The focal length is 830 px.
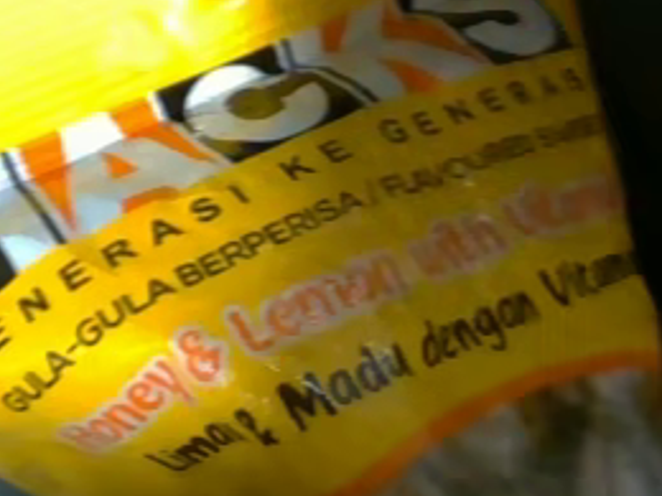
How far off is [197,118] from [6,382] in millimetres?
37

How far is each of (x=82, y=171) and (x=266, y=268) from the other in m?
0.025

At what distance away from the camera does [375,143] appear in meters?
0.094

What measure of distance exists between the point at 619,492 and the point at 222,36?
68 mm

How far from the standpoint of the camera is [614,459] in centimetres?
9.5

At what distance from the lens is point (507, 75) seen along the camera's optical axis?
10.1 cm

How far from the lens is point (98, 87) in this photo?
0.317 ft

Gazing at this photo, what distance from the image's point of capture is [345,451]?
0.087 m

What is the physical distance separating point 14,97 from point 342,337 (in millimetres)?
48

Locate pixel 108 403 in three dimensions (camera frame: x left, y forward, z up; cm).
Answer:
(2.4, 8.5, -1.7)

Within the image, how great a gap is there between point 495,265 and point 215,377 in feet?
0.107

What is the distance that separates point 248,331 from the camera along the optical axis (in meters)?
0.085

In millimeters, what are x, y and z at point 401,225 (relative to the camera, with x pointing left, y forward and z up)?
(-7, 91, 2)

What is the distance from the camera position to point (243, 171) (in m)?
0.092

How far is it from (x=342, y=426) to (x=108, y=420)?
2.5 cm

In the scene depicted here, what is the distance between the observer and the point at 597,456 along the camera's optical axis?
95mm

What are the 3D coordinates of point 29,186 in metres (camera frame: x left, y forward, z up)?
(0.035, 0.093, 0.007)

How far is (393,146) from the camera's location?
9.4cm
